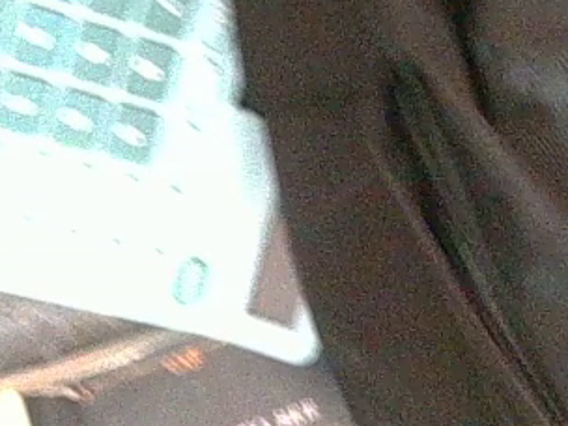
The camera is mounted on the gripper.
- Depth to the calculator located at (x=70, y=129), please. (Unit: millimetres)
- 262 mm.
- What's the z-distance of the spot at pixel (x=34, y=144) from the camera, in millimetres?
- 261 mm from the camera.
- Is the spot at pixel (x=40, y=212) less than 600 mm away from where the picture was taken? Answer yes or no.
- Yes.
